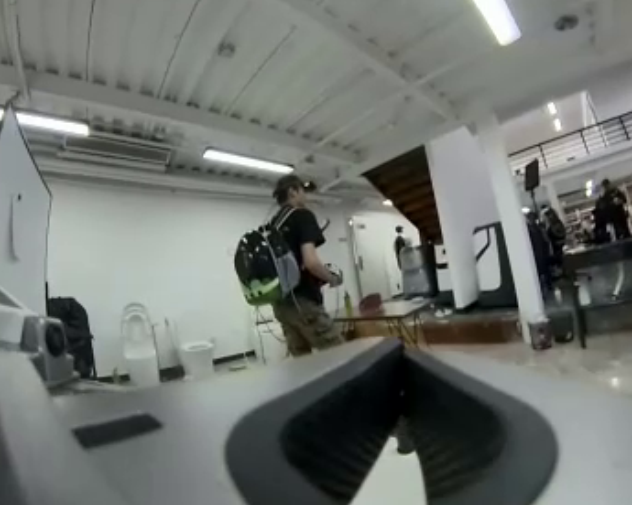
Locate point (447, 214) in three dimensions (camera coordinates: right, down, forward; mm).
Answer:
(1649, -448, 3177)

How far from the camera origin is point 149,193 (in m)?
3.927

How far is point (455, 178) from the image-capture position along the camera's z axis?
344.2 centimetres

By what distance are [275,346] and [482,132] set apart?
4.066 metres

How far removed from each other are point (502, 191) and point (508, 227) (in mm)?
404

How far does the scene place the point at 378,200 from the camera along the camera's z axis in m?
5.803

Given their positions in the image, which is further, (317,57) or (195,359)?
(195,359)

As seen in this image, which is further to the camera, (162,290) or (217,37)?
(162,290)

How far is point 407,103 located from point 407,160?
139.1cm

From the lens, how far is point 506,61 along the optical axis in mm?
1875

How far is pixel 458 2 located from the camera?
134.0 centimetres

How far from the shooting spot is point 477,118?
8.279 ft

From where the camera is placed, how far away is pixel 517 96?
6.925 ft

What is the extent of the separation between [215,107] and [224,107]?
0.326 ft

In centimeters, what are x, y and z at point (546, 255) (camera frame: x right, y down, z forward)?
(300.9, 15.8, 283.5)

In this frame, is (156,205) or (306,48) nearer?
(306,48)

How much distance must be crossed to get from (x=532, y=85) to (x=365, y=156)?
252.5 centimetres

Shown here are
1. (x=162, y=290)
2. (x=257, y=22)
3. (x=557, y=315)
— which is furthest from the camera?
(x=162, y=290)

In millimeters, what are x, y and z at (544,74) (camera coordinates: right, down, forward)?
(2305, -1851, 1806)

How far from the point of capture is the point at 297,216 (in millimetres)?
1758

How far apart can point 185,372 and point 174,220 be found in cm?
207.4

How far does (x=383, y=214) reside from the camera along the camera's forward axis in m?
5.929

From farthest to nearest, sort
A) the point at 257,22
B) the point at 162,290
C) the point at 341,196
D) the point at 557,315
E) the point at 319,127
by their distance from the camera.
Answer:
the point at 341,196 → the point at 162,290 → the point at 319,127 → the point at 557,315 → the point at 257,22
